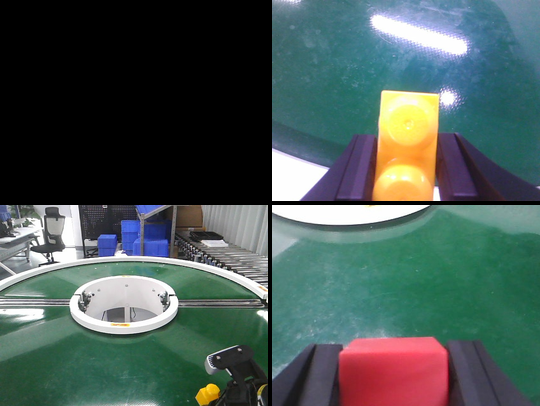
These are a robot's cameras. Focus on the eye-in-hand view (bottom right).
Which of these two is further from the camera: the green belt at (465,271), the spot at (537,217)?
the spot at (537,217)
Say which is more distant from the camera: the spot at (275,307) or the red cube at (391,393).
the spot at (275,307)
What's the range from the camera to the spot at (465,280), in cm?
55.4 cm
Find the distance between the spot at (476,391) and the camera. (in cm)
9.2 cm
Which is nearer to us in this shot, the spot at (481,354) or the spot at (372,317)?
the spot at (481,354)
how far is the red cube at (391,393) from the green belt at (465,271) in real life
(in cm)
49.0 cm
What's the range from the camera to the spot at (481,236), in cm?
64.8 cm
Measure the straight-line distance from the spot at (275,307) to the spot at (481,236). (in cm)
42.1 cm
